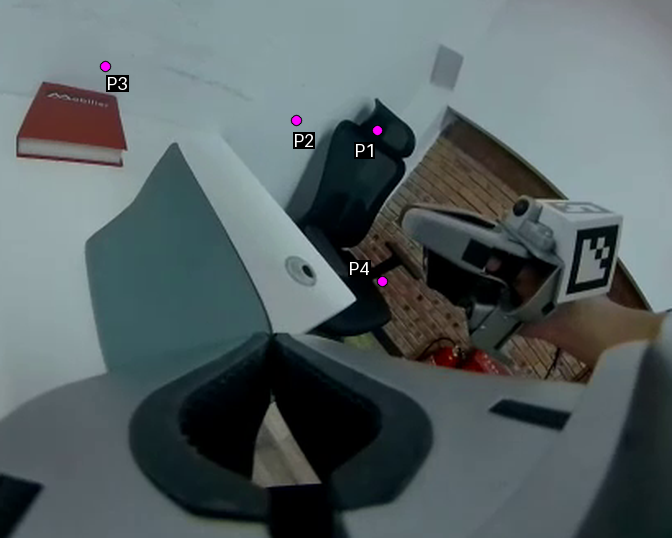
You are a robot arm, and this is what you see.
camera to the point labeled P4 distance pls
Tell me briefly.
Somewhere near 172.8 centimetres.
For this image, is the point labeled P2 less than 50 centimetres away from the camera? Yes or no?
No
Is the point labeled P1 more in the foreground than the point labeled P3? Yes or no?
No
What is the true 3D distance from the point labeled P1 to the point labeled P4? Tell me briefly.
~100.7 centimetres
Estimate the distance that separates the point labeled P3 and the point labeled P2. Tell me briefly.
Around 62.0 centimetres, point to point.
